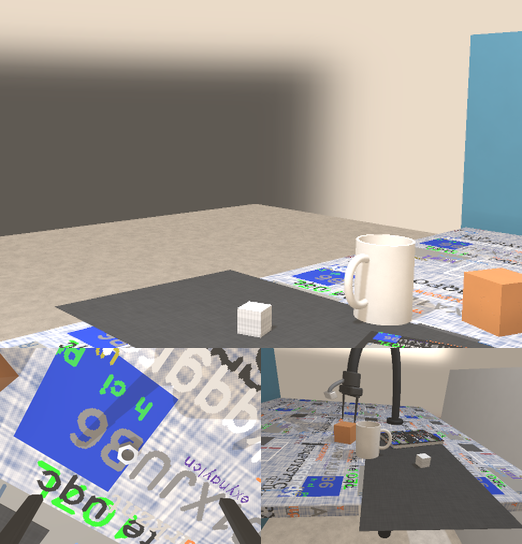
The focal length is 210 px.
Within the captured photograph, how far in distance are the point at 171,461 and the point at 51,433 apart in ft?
0.274

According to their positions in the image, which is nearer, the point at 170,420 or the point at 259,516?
the point at 170,420

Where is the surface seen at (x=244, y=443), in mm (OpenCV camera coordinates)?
(76, -1, 141)

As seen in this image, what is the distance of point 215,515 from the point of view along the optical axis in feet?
0.532

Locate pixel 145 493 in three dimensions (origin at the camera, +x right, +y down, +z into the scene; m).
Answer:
(0.011, 0.035, 0.156)

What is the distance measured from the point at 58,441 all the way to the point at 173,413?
7.9 cm

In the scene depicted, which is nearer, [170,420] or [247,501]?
[170,420]

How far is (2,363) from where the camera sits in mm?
120

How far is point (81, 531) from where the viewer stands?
170mm

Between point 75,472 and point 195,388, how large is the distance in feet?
0.323

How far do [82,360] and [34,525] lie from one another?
0.431ft

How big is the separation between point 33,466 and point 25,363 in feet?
0.223

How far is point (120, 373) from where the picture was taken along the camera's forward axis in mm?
127

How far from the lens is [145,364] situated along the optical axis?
12.5 centimetres

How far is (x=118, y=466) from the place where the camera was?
0.149m

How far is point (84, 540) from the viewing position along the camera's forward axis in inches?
6.82

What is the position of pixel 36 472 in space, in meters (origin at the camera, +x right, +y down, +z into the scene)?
(-0.067, 0.019, 0.152)

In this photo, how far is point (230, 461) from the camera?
146 millimetres

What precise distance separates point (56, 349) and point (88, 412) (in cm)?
4.0

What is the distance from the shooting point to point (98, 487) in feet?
0.509
